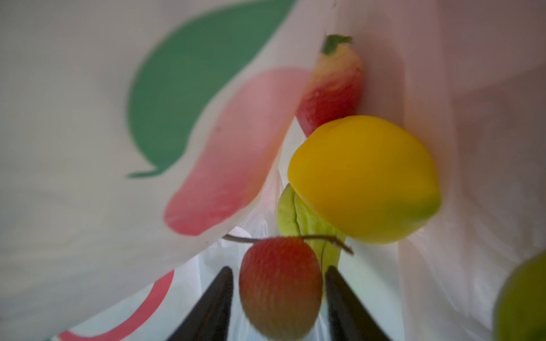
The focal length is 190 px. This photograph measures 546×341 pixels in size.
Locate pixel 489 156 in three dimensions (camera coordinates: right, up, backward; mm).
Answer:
(93, 6, -79)

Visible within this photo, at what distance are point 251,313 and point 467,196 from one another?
4.57 inches

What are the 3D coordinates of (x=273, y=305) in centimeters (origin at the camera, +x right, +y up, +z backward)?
(0.0, -5.7, -8.7)

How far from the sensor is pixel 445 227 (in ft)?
0.343

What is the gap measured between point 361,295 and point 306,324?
14.4 cm

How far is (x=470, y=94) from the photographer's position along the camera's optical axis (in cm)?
7.9

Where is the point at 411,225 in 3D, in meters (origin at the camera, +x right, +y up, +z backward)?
(0.062, -0.023, -0.085)

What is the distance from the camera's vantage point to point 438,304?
121 millimetres

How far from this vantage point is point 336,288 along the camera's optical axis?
81mm

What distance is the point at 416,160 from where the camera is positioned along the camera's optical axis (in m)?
0.083

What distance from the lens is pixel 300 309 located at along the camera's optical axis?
0.289 ft

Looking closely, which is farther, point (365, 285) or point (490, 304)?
point (365, 285)

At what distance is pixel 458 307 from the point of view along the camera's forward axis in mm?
110

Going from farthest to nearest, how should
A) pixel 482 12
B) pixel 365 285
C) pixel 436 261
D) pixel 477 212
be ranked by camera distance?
pixel 365 285, pixel 436 261, pixel 477 212, pixel 482 12

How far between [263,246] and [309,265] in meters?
0.025

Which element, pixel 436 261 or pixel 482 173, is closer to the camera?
pixel 482 173

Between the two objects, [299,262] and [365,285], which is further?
[365,285]

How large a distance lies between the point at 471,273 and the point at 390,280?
66 millimetres

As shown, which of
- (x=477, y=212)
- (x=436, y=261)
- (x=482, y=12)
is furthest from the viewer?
(x=436, y=261)

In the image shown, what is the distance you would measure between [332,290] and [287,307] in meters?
0.021

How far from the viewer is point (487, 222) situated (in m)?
0.087

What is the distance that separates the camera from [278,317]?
0.285ft

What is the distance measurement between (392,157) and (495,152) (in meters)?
0.041
